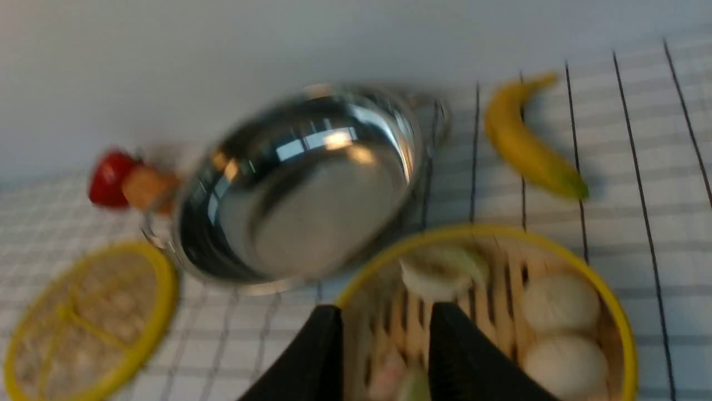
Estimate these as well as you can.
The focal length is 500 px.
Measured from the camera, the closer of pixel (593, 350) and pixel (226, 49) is pixel (593, 350).
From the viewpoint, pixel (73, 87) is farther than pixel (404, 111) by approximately 166 millimetres.
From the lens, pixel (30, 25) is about 591 millimetres away.
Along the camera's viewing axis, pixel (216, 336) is 517 millimetres out.
